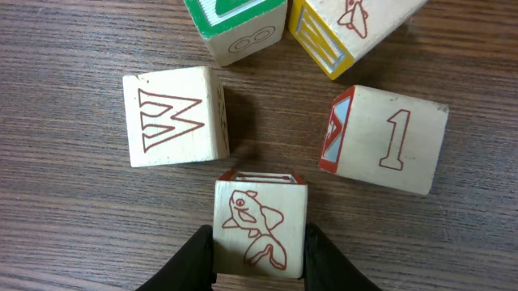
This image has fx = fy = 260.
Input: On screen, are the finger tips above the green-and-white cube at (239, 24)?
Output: No.
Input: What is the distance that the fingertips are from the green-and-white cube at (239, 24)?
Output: 3 inches.
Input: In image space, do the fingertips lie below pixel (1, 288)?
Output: No.
